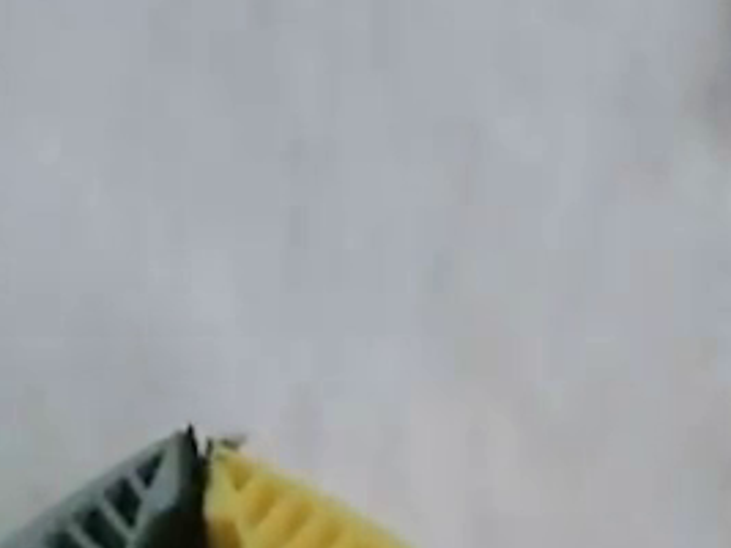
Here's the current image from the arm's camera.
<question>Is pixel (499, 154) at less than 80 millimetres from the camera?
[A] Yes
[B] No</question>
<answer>[B]</answer>
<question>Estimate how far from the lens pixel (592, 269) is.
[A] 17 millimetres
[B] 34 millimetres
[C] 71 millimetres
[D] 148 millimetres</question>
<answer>[D]</answer>
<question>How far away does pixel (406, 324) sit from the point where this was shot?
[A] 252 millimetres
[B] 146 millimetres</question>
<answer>[B]</answer>
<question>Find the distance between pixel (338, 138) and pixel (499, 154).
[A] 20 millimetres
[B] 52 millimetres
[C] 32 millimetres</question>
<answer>[A]</answer>
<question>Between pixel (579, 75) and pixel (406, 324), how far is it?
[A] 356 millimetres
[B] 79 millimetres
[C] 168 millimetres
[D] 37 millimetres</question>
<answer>[D]</answer>
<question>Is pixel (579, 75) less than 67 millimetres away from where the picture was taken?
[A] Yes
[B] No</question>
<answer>[B]</answer>
